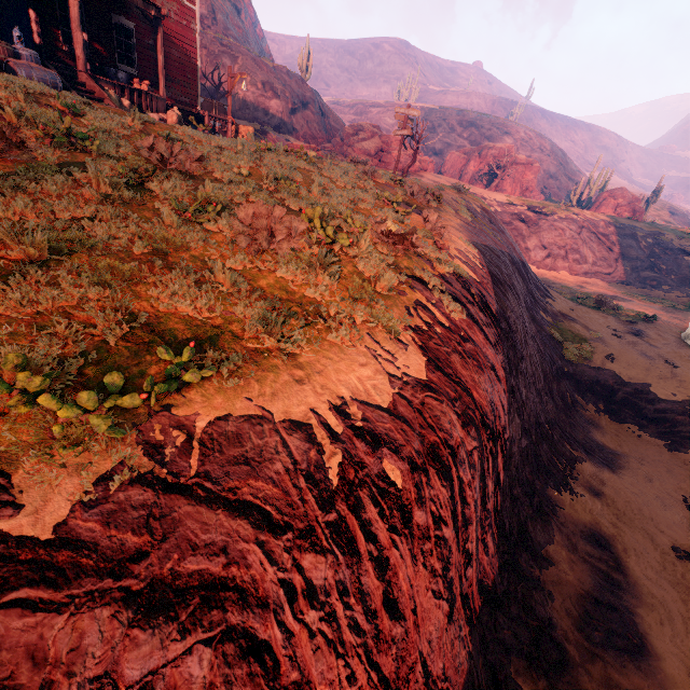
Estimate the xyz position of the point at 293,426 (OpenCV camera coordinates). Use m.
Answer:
(-0.52, 0.83, 3.51)

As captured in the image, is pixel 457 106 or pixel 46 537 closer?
pixel 46 537

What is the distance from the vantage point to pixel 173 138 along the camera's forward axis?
355 inches

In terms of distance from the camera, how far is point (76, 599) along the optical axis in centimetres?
218

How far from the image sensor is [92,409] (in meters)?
2.77

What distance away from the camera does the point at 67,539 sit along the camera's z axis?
2.30 m

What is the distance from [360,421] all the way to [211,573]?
194cm

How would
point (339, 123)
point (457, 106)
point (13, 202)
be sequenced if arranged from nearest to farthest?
point (13, 202) < point (339, 123) < point (457, 106)

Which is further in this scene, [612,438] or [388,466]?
[612,438]

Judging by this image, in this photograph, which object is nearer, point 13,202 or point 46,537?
point 46,537

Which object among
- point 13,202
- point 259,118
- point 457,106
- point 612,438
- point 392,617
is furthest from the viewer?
point 457,106

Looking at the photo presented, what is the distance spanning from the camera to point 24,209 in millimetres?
4547

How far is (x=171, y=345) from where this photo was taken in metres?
3.71

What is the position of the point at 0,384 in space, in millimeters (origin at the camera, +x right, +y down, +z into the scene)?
(-2492, 285, 2496)

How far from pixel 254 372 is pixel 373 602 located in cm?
259

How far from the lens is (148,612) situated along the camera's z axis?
231cm

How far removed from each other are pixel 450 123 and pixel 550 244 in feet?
130

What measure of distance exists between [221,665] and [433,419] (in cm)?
321

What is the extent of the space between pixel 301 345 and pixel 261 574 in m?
2.51

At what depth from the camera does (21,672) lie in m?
1.97

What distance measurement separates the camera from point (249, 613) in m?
2.60

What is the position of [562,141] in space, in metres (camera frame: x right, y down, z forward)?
(50.06, -46.83, 79.50)

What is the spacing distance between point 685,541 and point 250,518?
11.8 m
